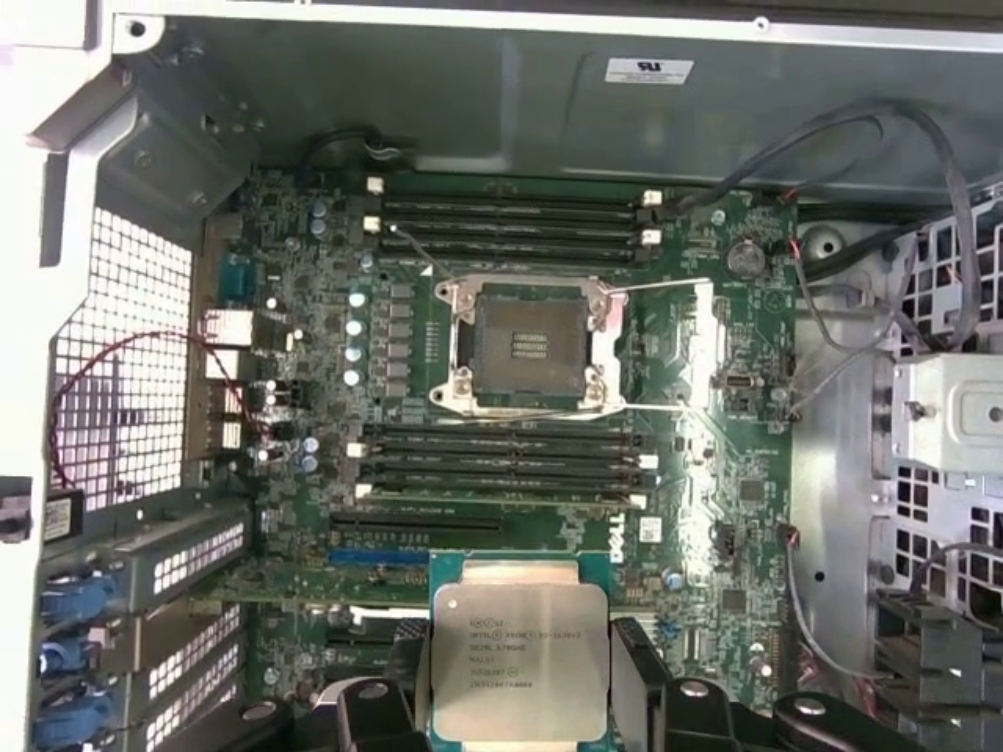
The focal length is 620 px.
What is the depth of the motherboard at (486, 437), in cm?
32.5
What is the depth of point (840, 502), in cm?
34.7
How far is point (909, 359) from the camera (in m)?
0.26
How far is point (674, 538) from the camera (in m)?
0.33
